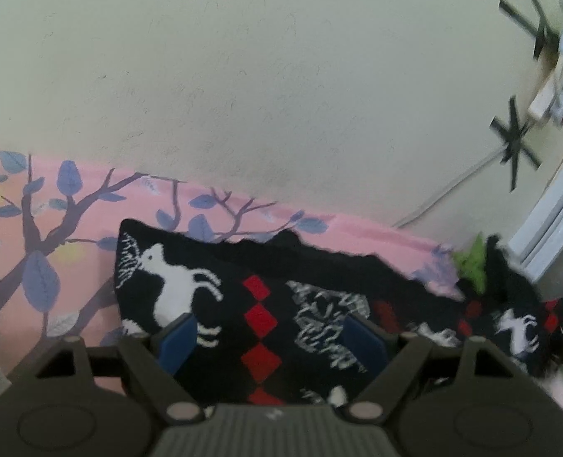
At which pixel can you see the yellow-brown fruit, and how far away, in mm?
not found
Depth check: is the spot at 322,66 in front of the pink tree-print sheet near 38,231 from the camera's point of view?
no
